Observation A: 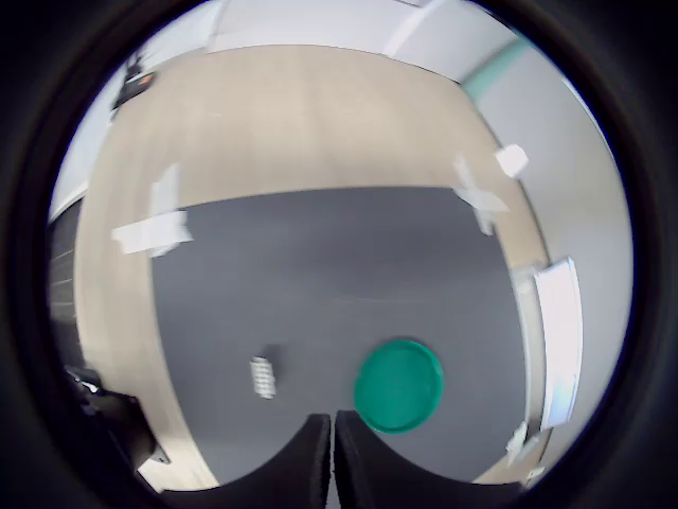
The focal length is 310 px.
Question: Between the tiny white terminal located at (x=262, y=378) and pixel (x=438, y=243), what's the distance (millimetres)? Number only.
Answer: 215

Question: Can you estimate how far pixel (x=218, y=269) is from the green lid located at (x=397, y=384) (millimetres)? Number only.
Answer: 177

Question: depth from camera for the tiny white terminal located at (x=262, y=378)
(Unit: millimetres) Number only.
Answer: 187

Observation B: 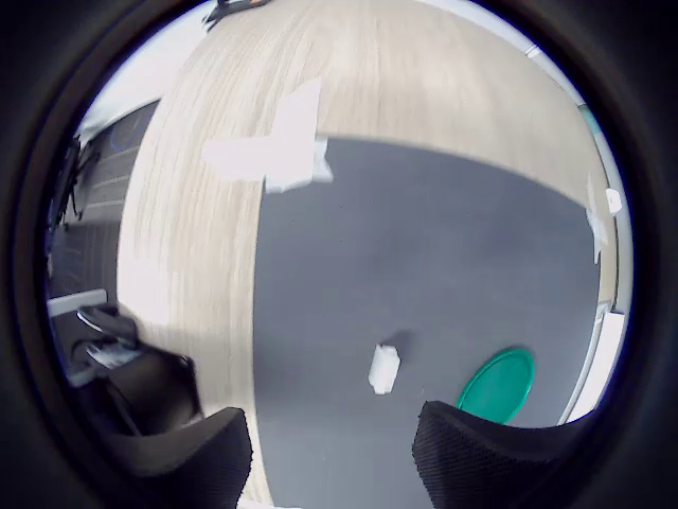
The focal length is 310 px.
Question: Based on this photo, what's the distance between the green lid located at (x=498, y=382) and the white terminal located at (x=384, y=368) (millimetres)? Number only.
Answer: 114

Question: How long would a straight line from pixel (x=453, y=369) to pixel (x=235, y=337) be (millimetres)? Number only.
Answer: 153

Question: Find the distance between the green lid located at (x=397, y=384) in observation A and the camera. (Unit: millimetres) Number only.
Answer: 236

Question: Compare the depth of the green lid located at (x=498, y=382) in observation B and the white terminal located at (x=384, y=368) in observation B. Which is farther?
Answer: green lid

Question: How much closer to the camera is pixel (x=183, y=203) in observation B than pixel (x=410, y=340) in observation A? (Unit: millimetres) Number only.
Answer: 75

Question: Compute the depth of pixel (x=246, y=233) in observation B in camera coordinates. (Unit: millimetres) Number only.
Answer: 183

